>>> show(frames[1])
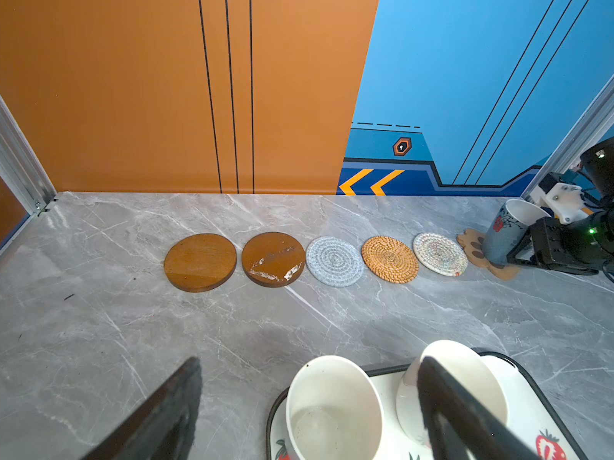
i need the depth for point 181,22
15.4 inches
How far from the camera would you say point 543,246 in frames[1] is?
14.5 inches
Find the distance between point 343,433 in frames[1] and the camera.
10.9 inches
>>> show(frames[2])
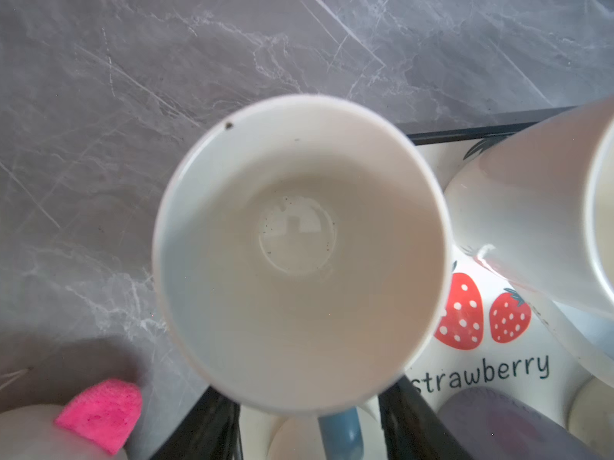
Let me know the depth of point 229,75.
6.7 inches
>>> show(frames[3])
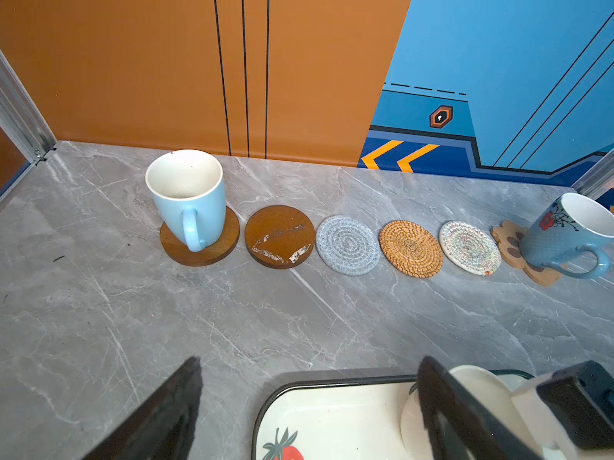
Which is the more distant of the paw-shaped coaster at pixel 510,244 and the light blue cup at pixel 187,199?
the paw-shaped coaster
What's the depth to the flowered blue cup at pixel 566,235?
14.7 inches
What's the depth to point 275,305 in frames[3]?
13.5 inches
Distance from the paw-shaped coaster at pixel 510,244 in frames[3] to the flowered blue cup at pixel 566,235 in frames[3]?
3.5 inches
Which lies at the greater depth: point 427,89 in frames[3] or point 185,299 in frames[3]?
point 427,89 in frames[3]
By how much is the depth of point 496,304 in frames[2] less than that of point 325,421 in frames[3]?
3.4 inches
